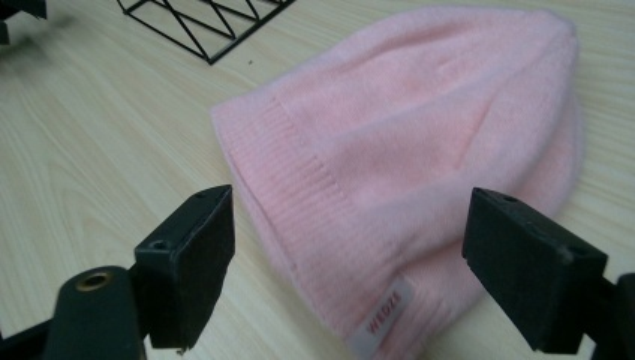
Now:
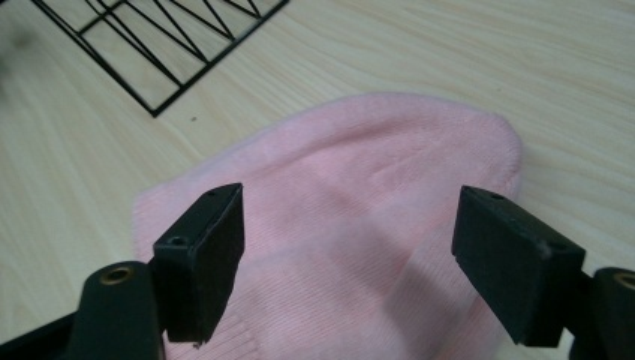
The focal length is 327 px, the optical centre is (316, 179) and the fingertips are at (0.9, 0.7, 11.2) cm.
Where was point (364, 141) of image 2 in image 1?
[428, 43]
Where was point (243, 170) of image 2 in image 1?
[322, 68]
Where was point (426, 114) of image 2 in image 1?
[481, 16]
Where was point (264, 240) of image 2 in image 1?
[346, 121]
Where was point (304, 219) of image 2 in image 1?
[380, 105]
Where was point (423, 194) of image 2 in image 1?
[484, 78]
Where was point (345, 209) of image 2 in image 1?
[416, 95]
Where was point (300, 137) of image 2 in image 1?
[372, 39]
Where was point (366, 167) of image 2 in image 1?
[433, 61]
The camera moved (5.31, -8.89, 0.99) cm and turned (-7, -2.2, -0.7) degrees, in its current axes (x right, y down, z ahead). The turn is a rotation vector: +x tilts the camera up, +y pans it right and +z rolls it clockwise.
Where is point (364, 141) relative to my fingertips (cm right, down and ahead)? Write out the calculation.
In image 1: (428, 43)
Lens distortion: small
Without the rotation = (428, 43) rotated by (7, 2.2, 0.7) degrees = (452, -8)
Disparity in y = -8 - 141 = -149 px
Pixels from centre = -8 - 179 = -187 px
Depth = (focal length * move down - pixels from centre * move ahead) / disparity = (327 * (-8.89) - (-187) * 0.99) / (-149) = (-2907.03 - (-185.13)) / (-149) = -2721.9 / (-149) = 18.3 cm
Right of the camera = (x - centre x) * depth / focal length = (364 - 316) * 18.3 / 327 = 2.7 cm
Down from the camera = (y - centre y) * depth / focal length = (141 - 179) * 18.3 / 327 = -2.1 cm
Offset = (right, down, depth) - fingertips = (2.7, -2.1, 18.3) - (0.9, 0.7, 11.2) = (1.8, -2.8, 7.1) cm
Between the fingers? no
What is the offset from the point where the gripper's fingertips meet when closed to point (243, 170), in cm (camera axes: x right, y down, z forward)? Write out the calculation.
In image 1: (322, 68)
Lens distortion: small
Without the rotation = (322, 68) rotated by (7, 2.2, 0.7) degrees = (337, 21)
Disparity in y = 21 - 170 = -149 px
Pixels from centre = 21 - 179 = -158 px
Depth = (focal length * move down - pixels from centre * move ahead) / disparity = (327 * (-8.89) - (-158) * 0.99) / (-149) = (-2907.03 - (-156.42)) / (-149) = -2750.61 / (-149) = 18.5 cm
Right of the camera = (x - centre x) * depth / focal length = (243 - 316) * 18.5 / 327 = -4.1 cm
Down from the camera = (y - centre y) * depth / focal length = (170 - 179) * 18.5 / 327 = -0.5 cm
Offset = (right, down, depth) - fingertips = (-4.1, -0.5, 18.5) - (0.9, 0.7, 11.2) = (-5.0, -1.2, 7.3) cm
Between the fingers? no
